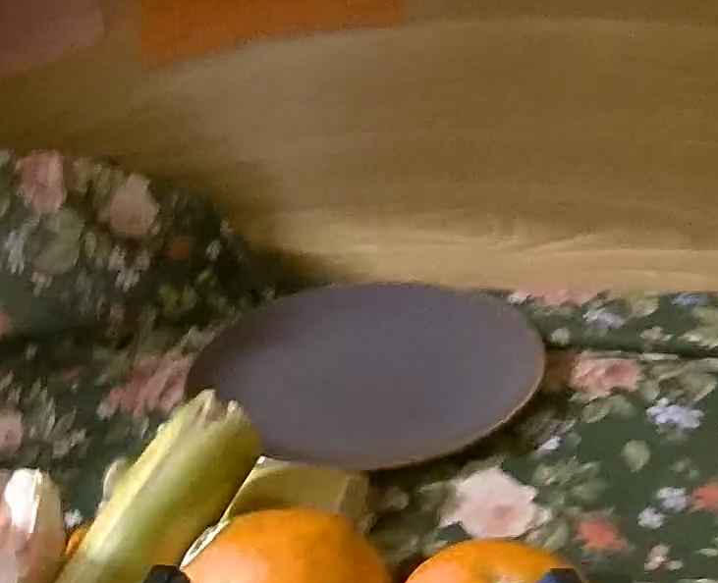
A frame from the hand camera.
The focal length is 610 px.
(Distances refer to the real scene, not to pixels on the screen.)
The point at [556, 408] from the point at [576, 139], distance? Best guess: 7.7 inches.
Going by depth from the camera, is the point at [450, 105] the nearer one relative to the point at [480, 435]? no
What's the depth to the point at [556, 408]? I'd say 11.5 inches.
What's farther from the viewpoint: the point at [576, 139] or the point at [693, 438]? Farther: the point at [576, 139]
Tell me the distance between the camera and the point at [342, 343]. Estimated at 14.3 inches.
